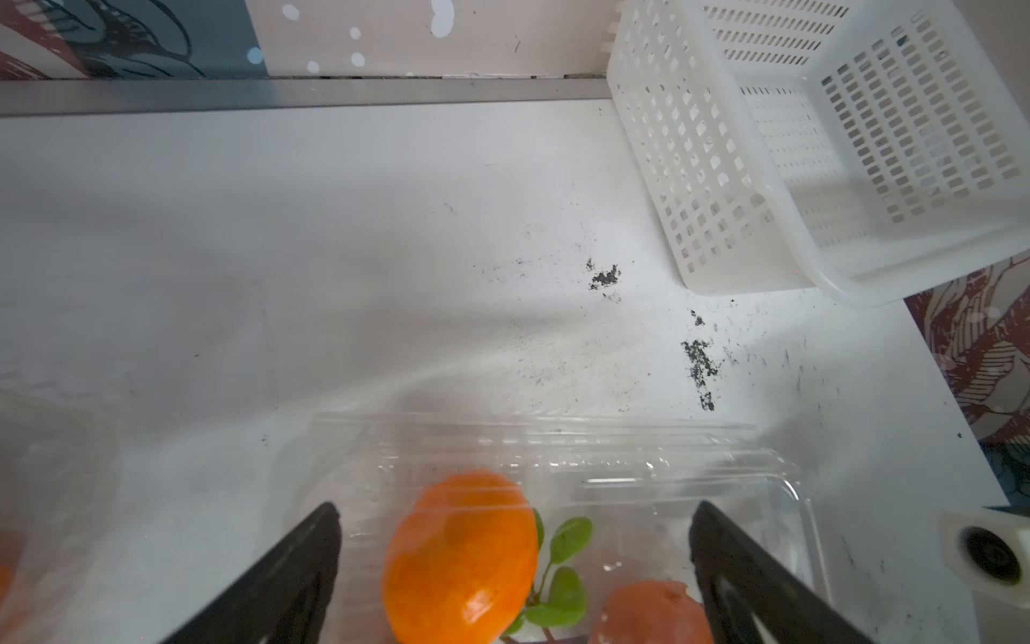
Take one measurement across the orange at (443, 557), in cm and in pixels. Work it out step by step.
True size ≈ 5.8 cm
Opposite edges: (385, 557), (537, 557)
Apparent size = 537 - 385 = 152 px
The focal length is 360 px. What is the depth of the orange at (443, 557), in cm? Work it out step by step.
Distance = focal length · true size / apparent size = 360 · 5.8 / 152 = 13.7 cm
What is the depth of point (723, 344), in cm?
27.1
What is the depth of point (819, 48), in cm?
37.5
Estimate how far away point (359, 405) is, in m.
0.18
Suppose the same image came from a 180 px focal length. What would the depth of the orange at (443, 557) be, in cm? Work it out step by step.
Distance = focal length · true size / apparent size = 180 · 5.8 / 152 = 6.9 cm
